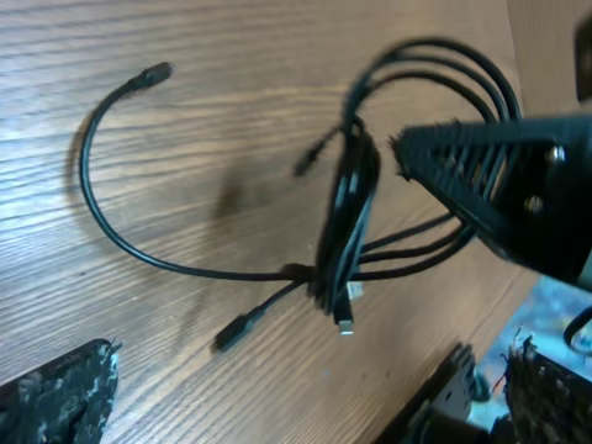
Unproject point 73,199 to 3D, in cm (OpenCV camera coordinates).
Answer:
(-13.1, -1.3, 24.3)

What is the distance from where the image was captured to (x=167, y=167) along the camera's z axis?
281 mm

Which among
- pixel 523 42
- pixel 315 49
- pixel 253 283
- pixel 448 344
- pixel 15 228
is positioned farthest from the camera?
pixel 523 42

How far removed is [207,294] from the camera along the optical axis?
29.8cm

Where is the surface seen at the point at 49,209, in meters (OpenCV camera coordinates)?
(-0.140, -0.007, 0.235)

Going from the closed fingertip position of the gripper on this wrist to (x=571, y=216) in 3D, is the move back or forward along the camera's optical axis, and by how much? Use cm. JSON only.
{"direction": "forward", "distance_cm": 5.6}

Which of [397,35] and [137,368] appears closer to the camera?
[137,368]

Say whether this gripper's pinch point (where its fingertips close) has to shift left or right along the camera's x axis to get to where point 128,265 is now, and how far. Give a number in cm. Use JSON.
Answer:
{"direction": "left", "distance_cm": 11.1}

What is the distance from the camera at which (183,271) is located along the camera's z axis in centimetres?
28.4

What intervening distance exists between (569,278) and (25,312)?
0.26 meters

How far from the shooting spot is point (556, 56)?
680 mm

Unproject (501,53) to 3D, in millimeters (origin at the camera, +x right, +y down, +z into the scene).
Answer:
(360, -295, 680)

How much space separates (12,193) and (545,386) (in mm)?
255

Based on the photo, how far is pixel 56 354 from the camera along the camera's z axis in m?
0.23

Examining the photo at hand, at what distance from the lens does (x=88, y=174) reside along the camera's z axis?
24.8cm

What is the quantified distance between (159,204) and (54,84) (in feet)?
0.30

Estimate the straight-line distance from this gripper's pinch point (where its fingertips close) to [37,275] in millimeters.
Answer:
200

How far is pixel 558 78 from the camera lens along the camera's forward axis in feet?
2.26

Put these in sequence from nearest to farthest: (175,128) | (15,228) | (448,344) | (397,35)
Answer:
(15,228), (175,128), (397,35), (448,344)

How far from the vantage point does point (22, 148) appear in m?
0.23

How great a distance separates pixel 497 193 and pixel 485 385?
0.48 metres

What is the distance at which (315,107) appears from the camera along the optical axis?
1.236 ft

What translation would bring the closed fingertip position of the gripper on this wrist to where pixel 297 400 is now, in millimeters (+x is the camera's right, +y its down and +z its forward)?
(-2, 122, 255)

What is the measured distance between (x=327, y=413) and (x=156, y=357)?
18.3 cm

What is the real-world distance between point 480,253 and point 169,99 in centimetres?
50.2

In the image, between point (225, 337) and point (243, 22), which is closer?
point (225, 337)
